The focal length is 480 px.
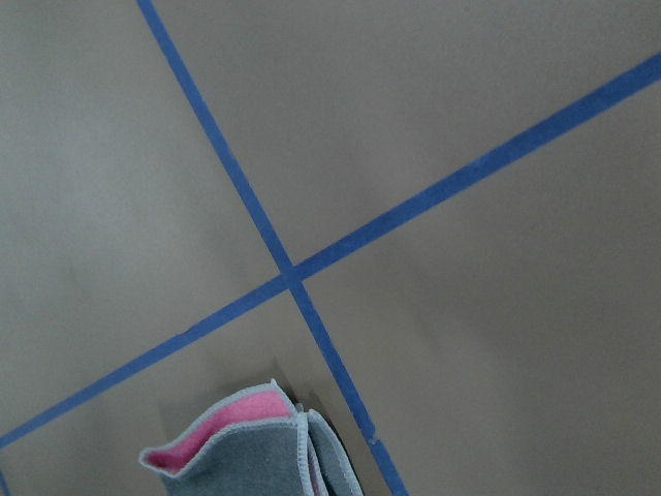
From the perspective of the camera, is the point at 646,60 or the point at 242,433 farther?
the point at 242,433

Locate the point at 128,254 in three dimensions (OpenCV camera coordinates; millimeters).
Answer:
(-145, 6, 342)

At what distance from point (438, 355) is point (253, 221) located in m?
0.134

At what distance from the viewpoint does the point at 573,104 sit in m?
0.211

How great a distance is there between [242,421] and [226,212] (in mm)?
131

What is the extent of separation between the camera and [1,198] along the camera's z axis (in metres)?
0.400

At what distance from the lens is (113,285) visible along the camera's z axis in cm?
35.3

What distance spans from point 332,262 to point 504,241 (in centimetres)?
9.4

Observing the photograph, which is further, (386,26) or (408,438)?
(408,438)

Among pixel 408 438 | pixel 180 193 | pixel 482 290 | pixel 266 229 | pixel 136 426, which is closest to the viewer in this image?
pixel 482 290

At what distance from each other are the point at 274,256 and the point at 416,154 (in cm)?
10.5

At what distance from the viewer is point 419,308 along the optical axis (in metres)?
0.252

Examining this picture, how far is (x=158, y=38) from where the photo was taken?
306mm

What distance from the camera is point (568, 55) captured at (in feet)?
0.686

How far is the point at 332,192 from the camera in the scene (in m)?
0.267

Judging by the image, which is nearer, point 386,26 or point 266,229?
point 386,26

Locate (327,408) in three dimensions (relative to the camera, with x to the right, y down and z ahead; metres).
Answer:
(-0.002, 0.097, 0.284)

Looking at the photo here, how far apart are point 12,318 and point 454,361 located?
1.248 ft

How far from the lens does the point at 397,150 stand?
24.8 centimetres

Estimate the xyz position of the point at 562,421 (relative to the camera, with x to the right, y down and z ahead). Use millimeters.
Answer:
(111, 84, 228)

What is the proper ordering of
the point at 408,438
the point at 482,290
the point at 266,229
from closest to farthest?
the point at 482,290 → the point at 408,438 → the point at 266,229

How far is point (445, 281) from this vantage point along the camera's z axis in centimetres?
24.5

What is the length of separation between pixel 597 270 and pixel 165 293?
0.263 metres
